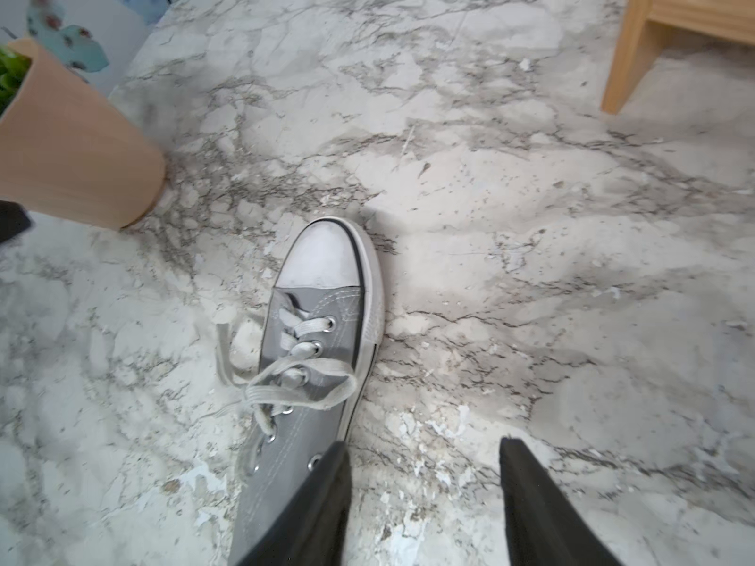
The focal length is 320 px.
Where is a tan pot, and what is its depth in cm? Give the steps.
Position in the image: (64, 158)
Endpoints: (45, 212), (96, 90)
Apparent size = √((96 − 45)² + (212 − 90)²) = 132 px
Physical size ≈ 11.9 cm
Distance from the camera = focal length × physical size ÷ apparent size = 320 × 11.9 ÷ 132 = 28.8 cm
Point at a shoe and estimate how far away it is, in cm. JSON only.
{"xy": [325, 311], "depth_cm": 20.1}
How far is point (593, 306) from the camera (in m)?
0.199
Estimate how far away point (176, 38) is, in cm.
46.8
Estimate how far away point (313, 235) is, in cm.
22.8
